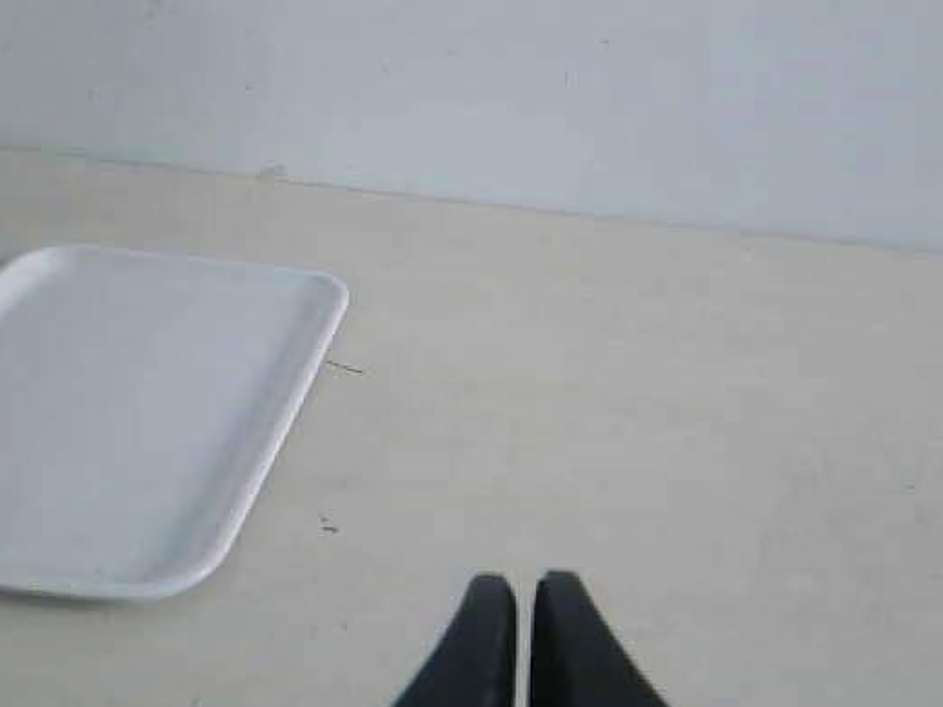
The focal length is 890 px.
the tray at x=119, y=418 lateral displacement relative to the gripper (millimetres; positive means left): 190
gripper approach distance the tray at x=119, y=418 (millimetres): 293
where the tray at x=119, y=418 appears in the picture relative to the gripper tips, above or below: above
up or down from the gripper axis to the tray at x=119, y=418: down
